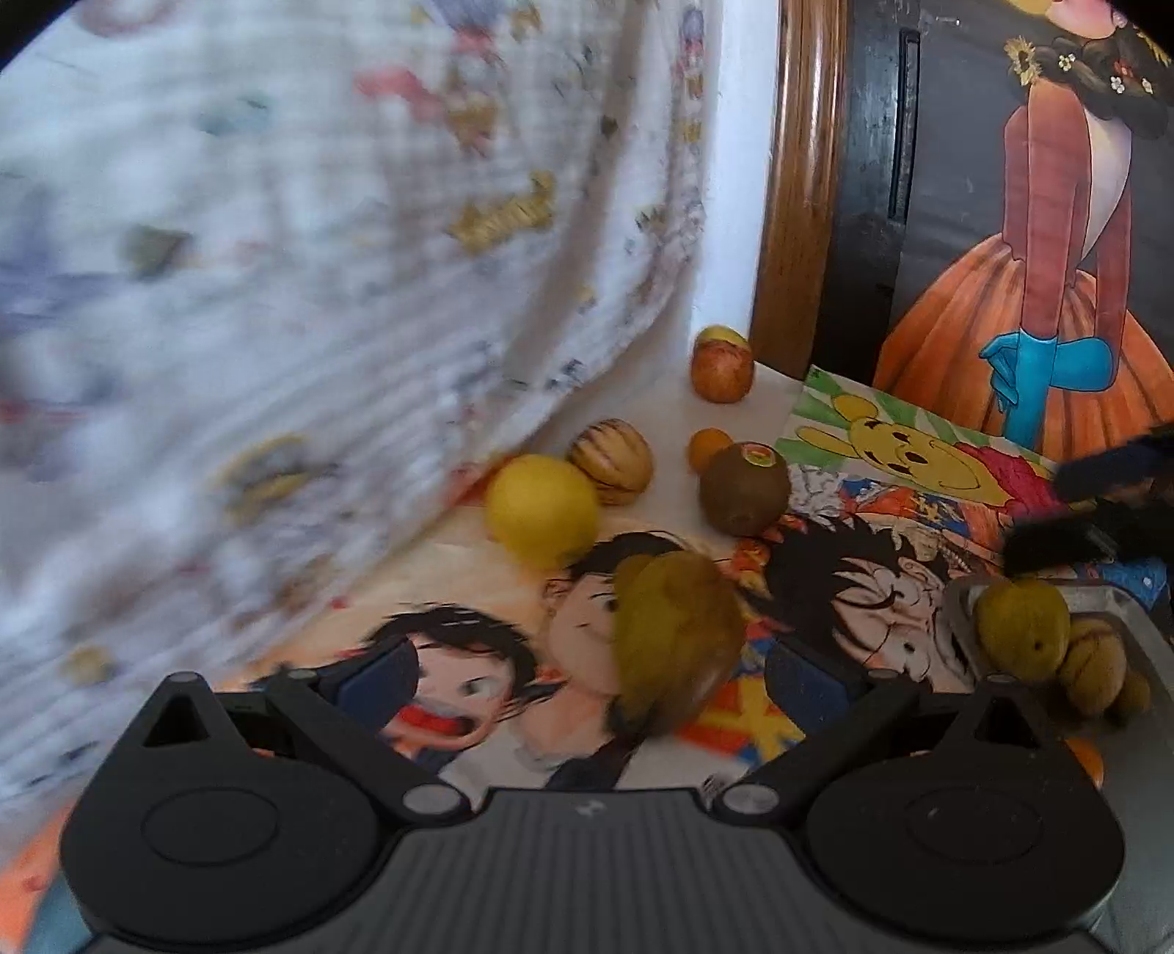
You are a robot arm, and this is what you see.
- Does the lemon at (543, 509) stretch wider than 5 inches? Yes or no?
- No
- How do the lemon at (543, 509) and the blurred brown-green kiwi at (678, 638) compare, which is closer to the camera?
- The blurred brown-green kiwi
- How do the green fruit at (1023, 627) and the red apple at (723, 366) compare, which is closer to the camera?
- The green fruit
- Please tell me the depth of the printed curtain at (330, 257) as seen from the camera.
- Approx. 5.2 inches
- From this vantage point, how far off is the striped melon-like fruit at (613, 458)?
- Approx. 12.2 inches
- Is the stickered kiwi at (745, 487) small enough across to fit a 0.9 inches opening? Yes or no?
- No
